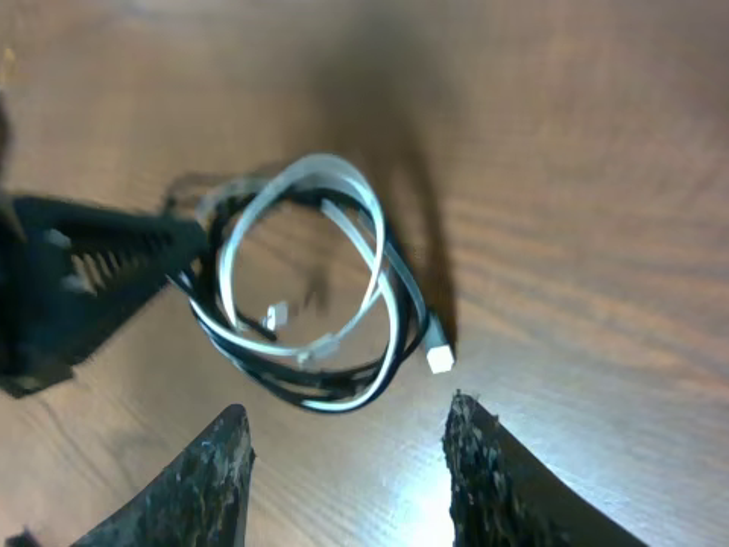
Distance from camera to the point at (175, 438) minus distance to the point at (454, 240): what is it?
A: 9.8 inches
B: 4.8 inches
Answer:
B: 4.8 inches
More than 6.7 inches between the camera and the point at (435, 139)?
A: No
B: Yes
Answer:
B: Yes
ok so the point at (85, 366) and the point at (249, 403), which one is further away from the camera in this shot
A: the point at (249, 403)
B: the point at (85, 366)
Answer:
B: the point at (85, 366)
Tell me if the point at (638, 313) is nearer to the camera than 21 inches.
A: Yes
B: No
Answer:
A: Yes
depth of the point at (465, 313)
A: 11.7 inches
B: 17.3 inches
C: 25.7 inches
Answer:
A: 11.7 inches
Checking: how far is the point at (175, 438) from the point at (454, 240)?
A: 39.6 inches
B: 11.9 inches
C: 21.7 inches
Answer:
B: 11.9 inches
